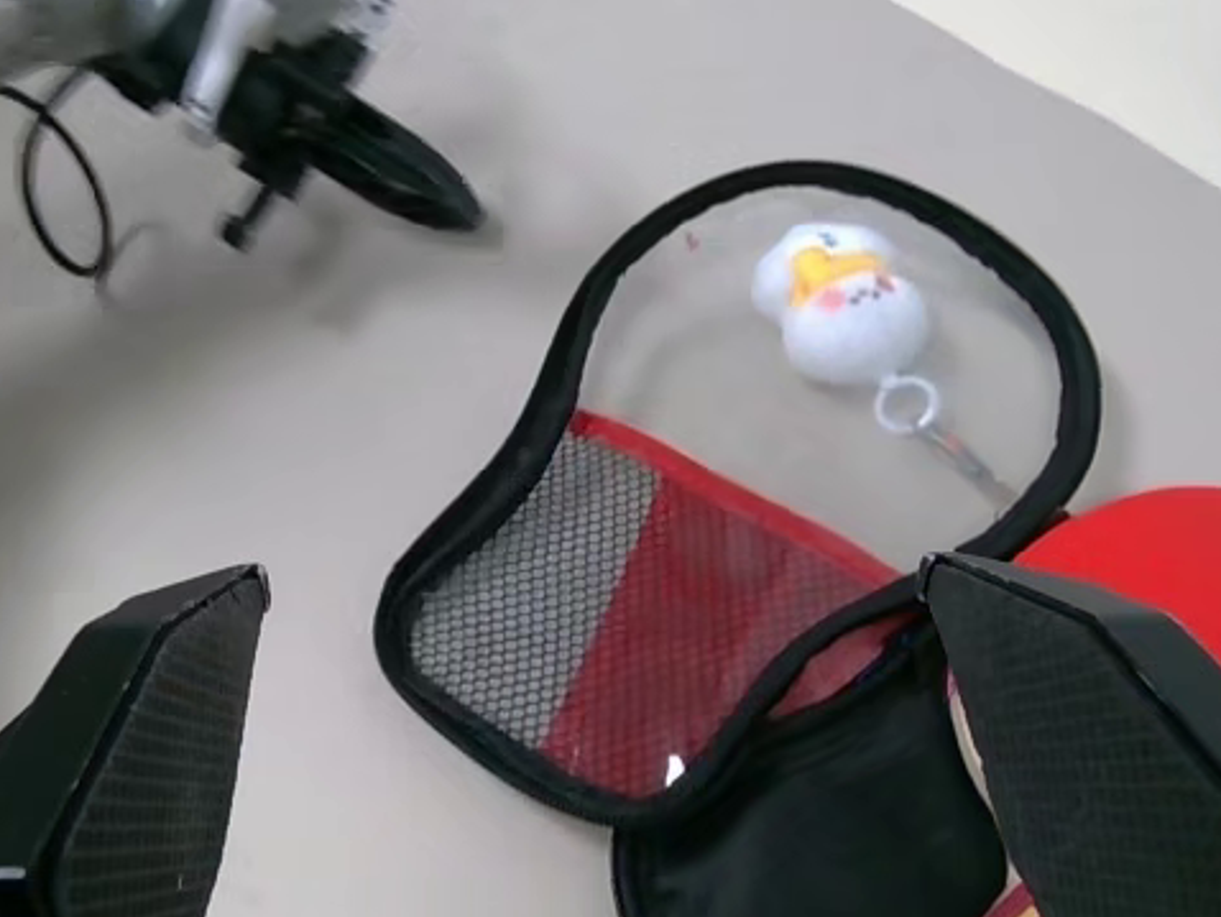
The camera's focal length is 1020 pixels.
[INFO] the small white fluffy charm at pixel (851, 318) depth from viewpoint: 362 mm
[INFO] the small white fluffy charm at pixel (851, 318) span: 69 mm
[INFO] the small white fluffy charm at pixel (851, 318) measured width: 44 mm
